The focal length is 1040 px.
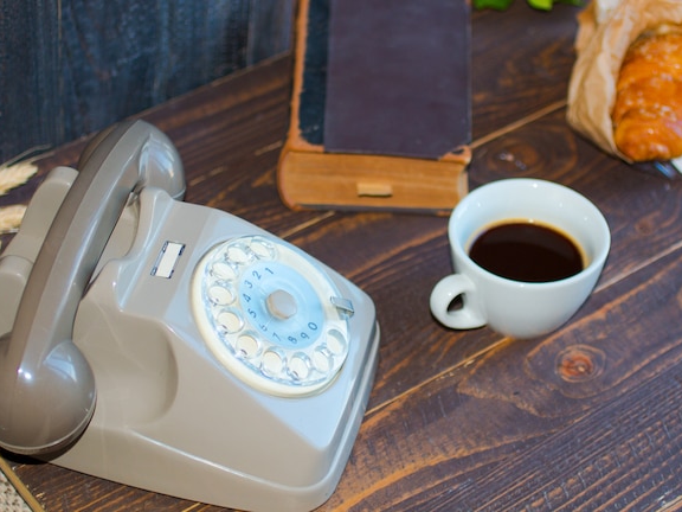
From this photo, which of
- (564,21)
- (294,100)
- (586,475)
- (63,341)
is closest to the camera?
(63,341)

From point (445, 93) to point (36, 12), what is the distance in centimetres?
36

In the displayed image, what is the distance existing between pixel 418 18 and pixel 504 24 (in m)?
0.16

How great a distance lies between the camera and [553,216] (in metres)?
0.87

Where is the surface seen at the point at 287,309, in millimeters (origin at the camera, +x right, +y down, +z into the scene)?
(-37, 37, 719)

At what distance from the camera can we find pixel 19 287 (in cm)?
70

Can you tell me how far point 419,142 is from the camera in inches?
35.5

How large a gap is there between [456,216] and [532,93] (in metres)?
0.29

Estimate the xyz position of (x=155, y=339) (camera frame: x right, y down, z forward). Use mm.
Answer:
(-122, 55, 688)

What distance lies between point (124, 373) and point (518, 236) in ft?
1.12

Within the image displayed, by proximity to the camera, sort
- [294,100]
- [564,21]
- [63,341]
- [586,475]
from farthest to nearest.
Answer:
1. [564,21]
2. [294,100]
3. [586,475]
4. [63,341]

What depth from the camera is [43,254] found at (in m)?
0.66

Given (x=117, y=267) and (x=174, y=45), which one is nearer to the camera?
(x=117, y=267)

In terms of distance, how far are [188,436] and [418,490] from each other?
180 millimetres

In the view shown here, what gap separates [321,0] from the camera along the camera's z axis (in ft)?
3.34

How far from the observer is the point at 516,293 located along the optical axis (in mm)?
787

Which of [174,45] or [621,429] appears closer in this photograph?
[621,429]

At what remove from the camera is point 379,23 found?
3.26 feet

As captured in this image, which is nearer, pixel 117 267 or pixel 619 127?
pixel 117 267

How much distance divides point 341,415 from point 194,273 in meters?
0.14

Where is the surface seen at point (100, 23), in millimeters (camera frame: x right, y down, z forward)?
(-217, -210, 939)

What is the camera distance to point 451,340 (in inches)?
34.0

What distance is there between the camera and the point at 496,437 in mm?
797
